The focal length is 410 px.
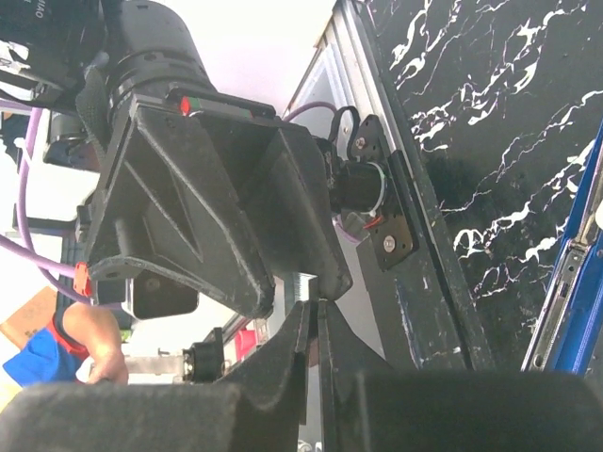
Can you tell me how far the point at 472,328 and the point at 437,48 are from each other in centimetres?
29.3

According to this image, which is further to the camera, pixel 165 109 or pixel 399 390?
pixel 165 109

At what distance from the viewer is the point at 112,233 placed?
0.601ft

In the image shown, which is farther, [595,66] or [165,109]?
[595,66]

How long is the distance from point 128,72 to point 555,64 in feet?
1.005

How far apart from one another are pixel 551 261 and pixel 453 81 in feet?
0.676

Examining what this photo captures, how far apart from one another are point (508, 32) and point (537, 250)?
193 mm

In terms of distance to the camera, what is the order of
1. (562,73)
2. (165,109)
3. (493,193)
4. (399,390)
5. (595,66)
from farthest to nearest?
(493,193)
(562,73)
(595,66)
(165,109)
(399,390)

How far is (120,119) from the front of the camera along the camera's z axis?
0.166 m

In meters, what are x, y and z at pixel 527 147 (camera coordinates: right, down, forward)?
(0.187, -0.065, 0.329)

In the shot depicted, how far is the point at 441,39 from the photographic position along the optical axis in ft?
1.404

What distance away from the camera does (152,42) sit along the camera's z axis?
216mm

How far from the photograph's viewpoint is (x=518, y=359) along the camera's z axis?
0.327 meters

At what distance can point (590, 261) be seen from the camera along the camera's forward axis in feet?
0.838

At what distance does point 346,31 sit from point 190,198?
1.822ft

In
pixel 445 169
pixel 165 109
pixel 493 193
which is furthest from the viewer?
pixel 445 169

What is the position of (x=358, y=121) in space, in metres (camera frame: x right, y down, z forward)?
(0.075, -0.136, 0.532)

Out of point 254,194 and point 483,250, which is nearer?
point 254,194

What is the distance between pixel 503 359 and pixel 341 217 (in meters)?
0.305

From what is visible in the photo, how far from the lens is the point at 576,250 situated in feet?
0.865

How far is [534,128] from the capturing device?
32.3 centimetres

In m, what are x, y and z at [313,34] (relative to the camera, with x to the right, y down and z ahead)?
(0.020, -0.316, 0.673)

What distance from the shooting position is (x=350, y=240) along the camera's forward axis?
0.572 meters
